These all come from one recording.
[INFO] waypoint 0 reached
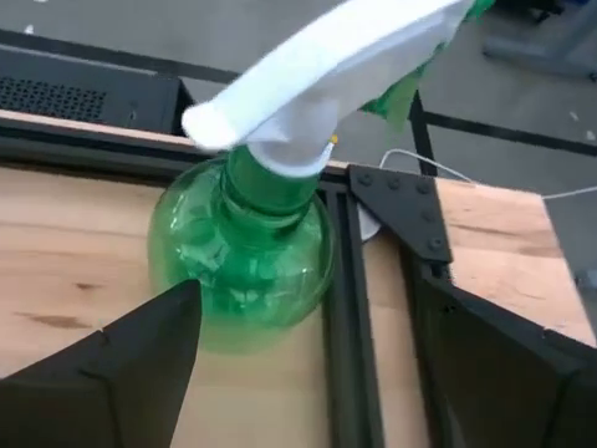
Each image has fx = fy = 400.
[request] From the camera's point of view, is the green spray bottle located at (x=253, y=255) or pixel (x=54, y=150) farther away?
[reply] pixel (x=54, y=150)
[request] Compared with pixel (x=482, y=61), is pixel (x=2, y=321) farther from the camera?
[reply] Nope
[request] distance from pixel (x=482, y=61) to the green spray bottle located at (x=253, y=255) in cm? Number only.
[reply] 223.9
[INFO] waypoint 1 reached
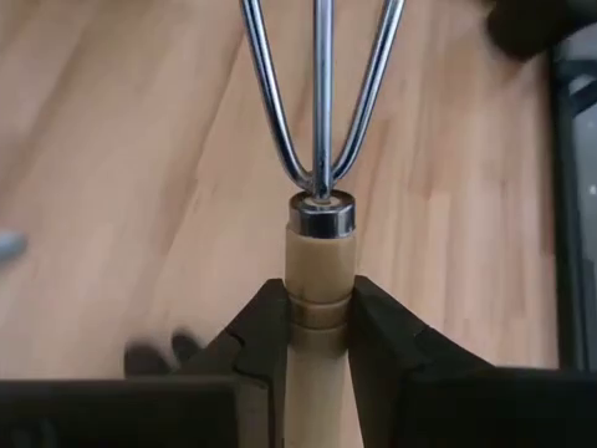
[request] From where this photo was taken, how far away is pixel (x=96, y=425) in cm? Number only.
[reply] 3.4
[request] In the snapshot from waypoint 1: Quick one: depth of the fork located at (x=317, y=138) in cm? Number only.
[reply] 8.9
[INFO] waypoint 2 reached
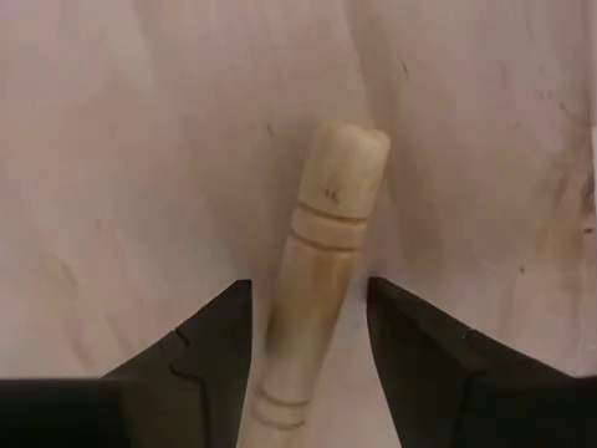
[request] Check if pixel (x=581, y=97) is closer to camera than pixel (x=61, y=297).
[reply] Yep
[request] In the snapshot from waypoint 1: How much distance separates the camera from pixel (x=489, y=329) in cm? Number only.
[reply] 39.2
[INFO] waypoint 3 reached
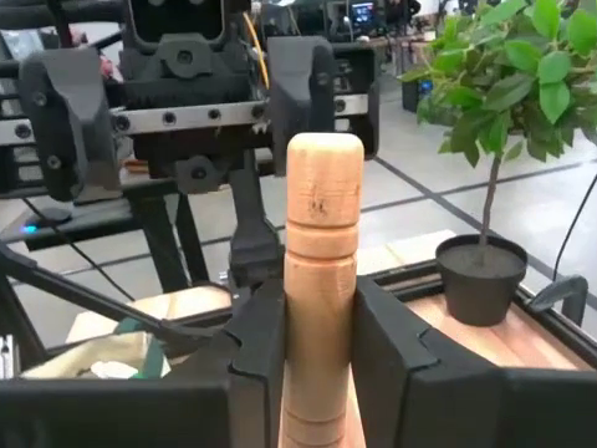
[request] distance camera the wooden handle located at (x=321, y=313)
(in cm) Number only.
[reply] 9.4
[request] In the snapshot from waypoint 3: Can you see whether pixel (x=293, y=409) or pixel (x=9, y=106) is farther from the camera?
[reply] pixel (x=9, y=106)
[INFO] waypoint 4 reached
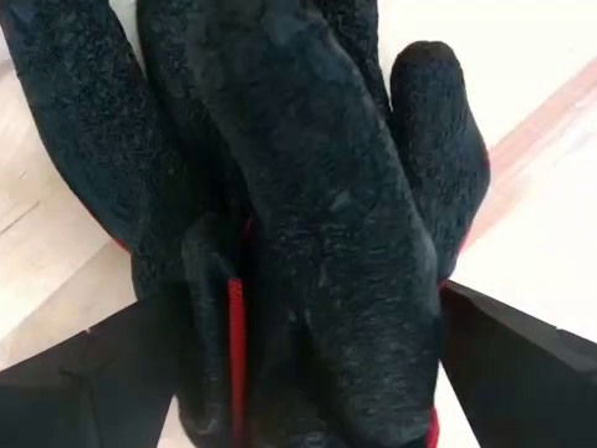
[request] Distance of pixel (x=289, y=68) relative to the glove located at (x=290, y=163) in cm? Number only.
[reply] 1.6
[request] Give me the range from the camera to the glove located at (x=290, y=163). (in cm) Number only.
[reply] 7.2
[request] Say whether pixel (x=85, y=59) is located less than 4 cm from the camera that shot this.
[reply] Nope
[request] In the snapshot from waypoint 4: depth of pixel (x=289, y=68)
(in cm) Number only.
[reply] 6.8
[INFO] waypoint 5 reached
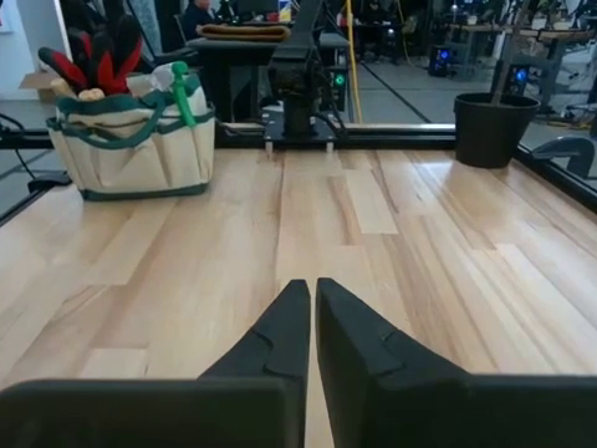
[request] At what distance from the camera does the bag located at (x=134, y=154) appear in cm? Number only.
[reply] 48.1
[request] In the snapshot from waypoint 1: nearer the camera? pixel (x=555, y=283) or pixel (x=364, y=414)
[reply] pixel (x=364, y=414)
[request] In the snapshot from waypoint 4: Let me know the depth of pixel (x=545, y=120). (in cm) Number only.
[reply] 15.1
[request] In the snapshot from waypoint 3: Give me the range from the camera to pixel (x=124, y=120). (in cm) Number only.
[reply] 17.1
